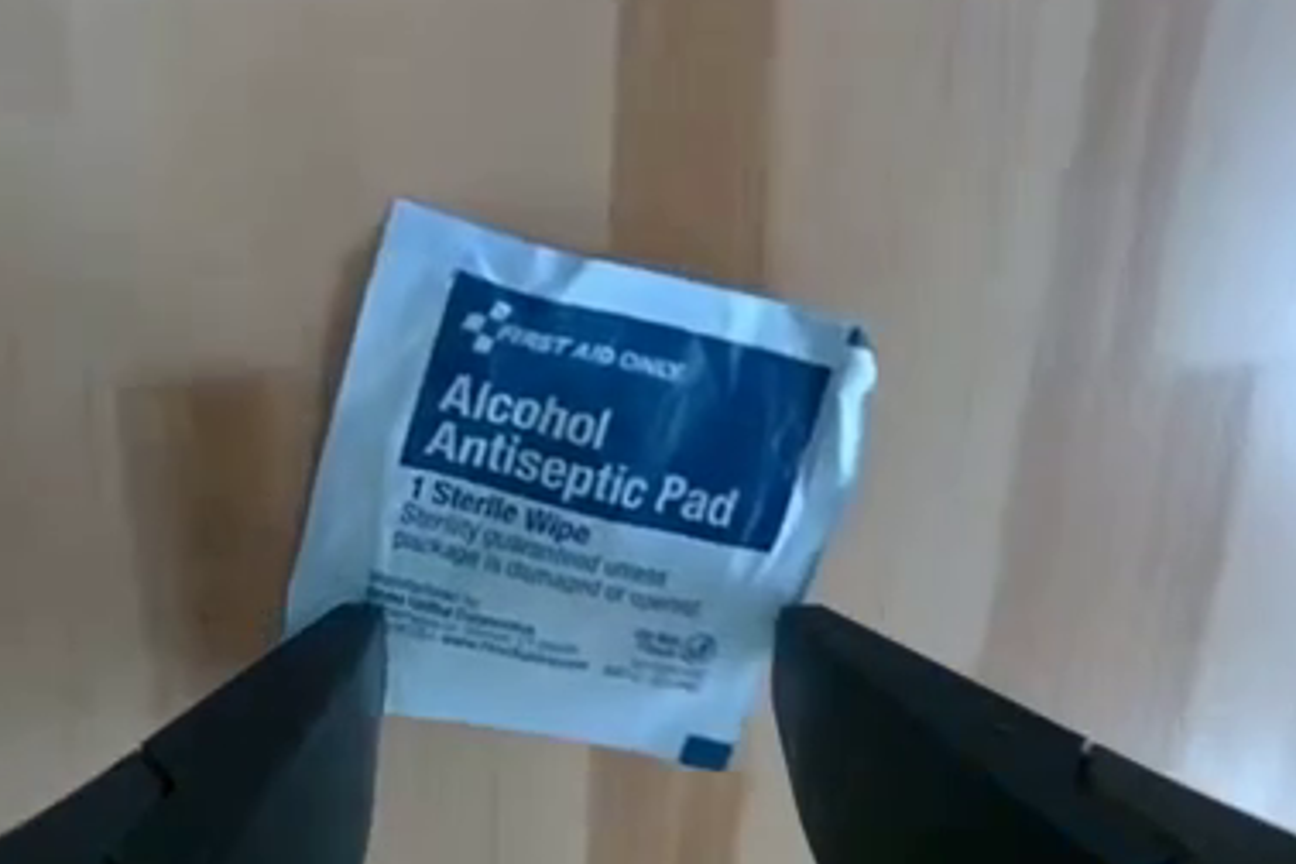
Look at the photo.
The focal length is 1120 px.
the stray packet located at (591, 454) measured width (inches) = 1.9
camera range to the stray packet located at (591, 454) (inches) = 4.0
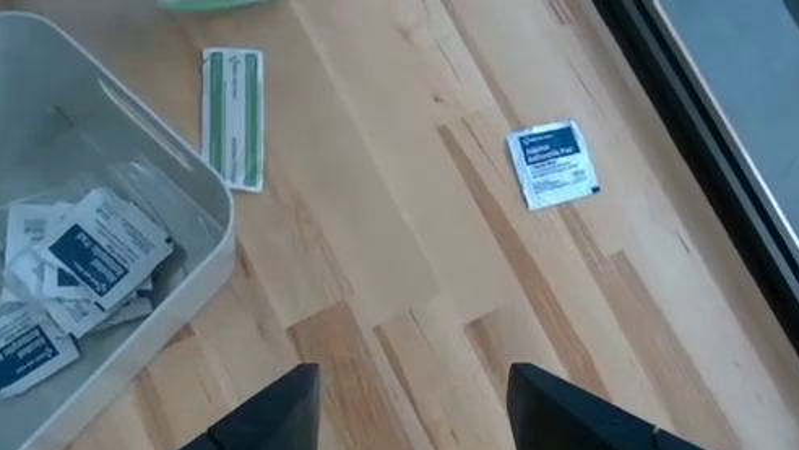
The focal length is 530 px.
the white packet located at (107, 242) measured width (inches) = 2.1
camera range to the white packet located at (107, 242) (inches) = 10.8
